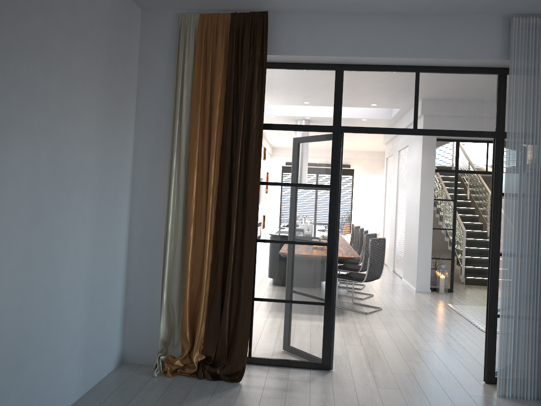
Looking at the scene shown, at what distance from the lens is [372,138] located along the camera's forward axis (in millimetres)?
13313

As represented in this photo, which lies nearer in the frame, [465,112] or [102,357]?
[102,357]

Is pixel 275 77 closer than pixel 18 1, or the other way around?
pixel 18 1

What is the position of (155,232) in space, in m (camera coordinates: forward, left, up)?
(4.05, 1.00, -0.36)

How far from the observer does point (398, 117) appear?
411 cm

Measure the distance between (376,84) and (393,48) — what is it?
35cm

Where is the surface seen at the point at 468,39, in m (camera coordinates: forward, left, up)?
(3.86, -1.63, 1.24)

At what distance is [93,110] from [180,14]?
4.27ft

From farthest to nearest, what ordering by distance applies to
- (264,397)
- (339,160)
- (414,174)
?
(414,174) → (339,160) → (264,397)

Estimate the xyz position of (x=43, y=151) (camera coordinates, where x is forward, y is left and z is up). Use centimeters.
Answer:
(274, 133, 23)

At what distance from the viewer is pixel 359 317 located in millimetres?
6090

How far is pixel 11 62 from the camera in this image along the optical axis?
2.41m

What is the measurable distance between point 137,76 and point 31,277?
2.07 m

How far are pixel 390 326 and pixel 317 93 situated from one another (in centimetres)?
313

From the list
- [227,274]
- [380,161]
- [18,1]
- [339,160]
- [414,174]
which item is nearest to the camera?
[18,1]

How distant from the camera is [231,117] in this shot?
392cm

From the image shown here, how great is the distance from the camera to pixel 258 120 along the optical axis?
387cm

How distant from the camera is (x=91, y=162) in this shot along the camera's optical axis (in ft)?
10.9

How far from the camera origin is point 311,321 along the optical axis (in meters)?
4.13

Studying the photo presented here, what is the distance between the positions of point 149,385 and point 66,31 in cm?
260

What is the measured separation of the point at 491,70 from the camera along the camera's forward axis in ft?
13.2

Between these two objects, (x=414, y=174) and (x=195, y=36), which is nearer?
(x=195, y=36)

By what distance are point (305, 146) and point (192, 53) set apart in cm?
127
